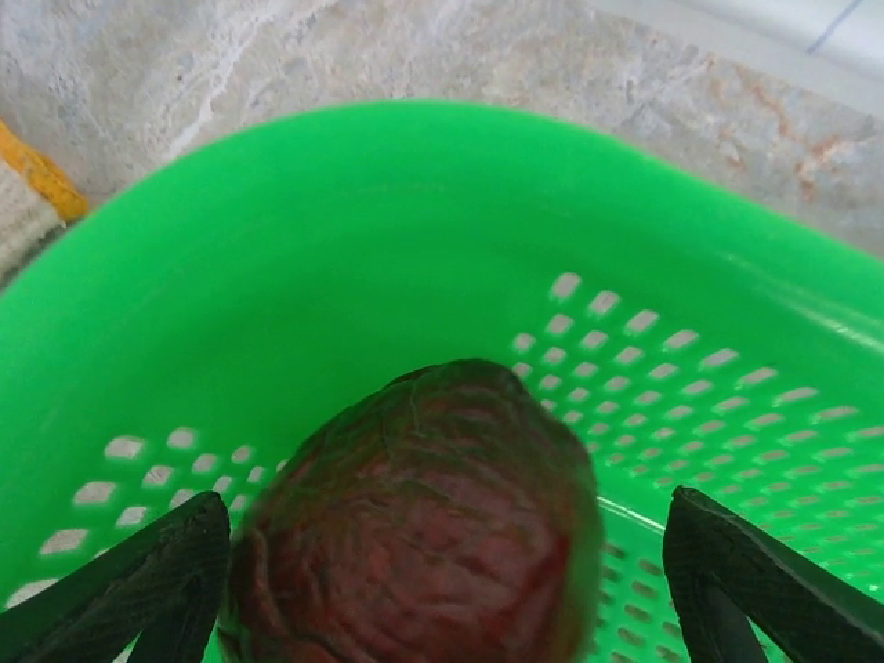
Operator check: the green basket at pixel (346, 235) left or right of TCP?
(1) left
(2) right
1
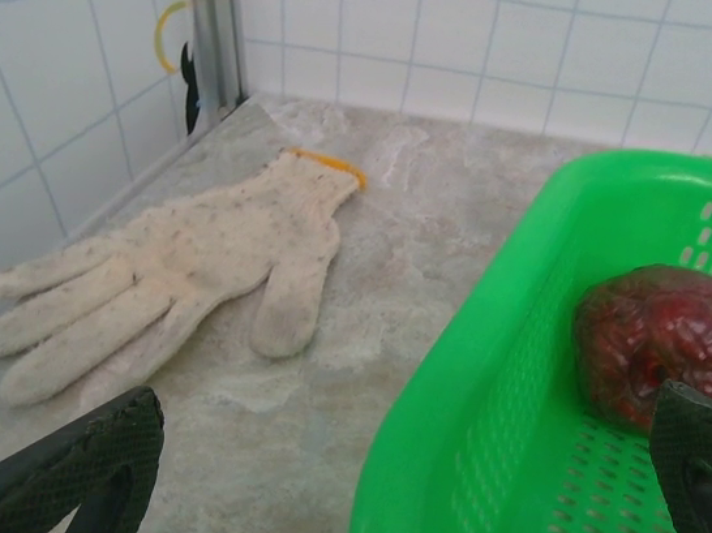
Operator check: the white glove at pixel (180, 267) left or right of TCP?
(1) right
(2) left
2
